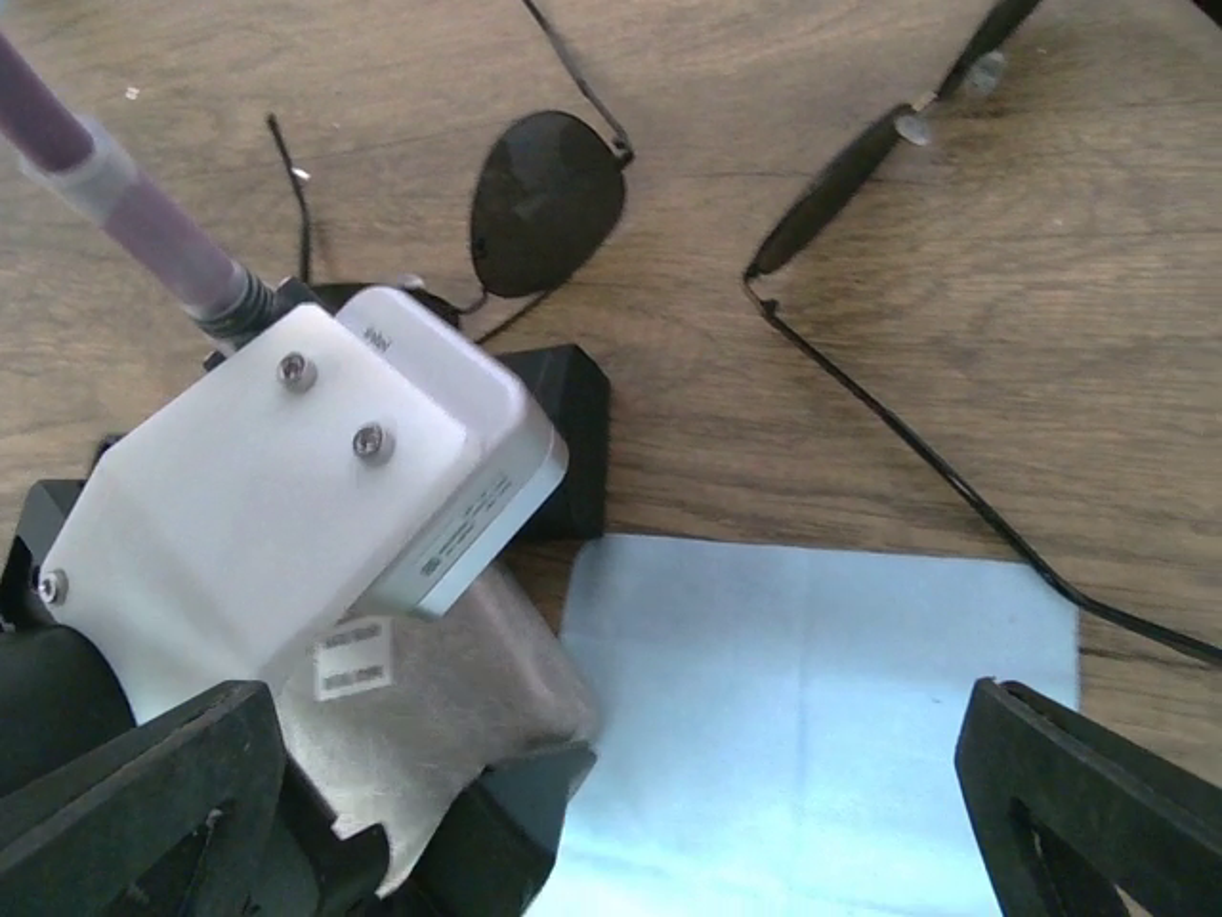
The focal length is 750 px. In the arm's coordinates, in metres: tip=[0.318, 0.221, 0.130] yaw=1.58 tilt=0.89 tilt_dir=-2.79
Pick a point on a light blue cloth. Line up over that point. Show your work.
Light blue cloth: at (783, 688)
Going straight down, the gripper lands at: (790, 744)
Error right in the image ≈ -0.001 m
Error up in the image ≈ 0.014 m
Image right, in the arm's axes = (cos(yaw), sin(yaw)) = (cos(1.58), sin(1.58)) = (-0.009, 1.000)
Image up, in the arm's axes = (-sin(yaw), cos(yaw)) = (-1.000, -0.009)
Move = error right * image right + error up * image up = -0.001 * (-0.009, 1.000) + 0.014 * (-1.000, -0.009) = (-0.014, -0.001) m
Goal = tip + move = (0.318, 0.221) + (-0.014, -0.001) = (0.304, 0.220) m
Distance to move = sqrt((-0.014)^2 + (-0.001)^2) = 0.014 m
Lined up before moving (within 0.02 m)? 0.014 < 0.02, so yes
